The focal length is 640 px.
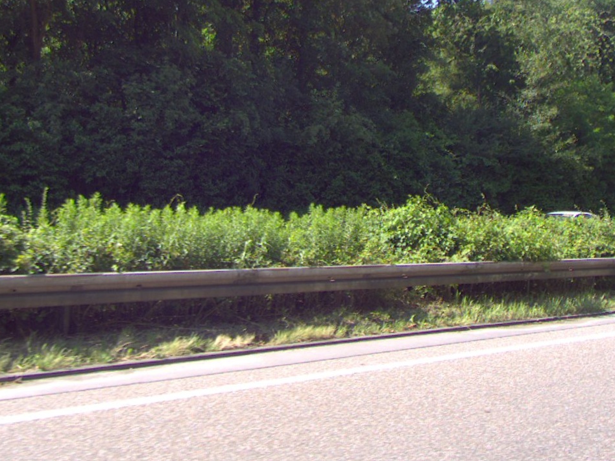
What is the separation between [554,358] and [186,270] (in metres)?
3.94

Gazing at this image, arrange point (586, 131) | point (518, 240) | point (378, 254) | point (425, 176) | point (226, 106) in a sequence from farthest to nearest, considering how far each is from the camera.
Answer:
point (586, 131), point (425, 176), point (226, 106), point (518, 240), point (378, 254)

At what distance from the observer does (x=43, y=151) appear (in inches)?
879

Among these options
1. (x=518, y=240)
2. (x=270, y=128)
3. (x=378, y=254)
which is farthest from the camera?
(x=270, y=128)

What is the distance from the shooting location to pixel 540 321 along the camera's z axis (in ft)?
31.3

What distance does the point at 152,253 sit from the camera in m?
7.02

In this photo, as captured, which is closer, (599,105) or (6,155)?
(6,155)

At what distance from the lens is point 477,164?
3803 centimetres

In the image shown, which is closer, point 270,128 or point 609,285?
point 609,285

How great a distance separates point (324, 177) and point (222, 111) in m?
6.38

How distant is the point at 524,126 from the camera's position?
136ft

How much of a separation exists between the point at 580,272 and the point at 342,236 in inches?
207

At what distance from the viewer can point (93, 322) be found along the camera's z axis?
666 centimetres

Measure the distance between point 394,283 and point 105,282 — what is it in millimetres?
4746

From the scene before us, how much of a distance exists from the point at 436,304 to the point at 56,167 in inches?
704

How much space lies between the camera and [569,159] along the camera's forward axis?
4128cm

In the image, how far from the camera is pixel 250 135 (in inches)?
1086

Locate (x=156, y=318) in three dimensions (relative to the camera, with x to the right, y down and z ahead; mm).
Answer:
(-1723, 964, 7119)

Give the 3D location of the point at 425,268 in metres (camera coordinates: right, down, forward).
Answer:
(1.64, 0.52, 9.51)

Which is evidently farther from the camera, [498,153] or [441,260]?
[498,153]

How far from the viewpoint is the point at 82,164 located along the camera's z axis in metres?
23.1

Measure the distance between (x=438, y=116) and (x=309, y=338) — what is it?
3503 cm

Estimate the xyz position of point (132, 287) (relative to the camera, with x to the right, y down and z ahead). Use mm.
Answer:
(-1828, 578, 6507)
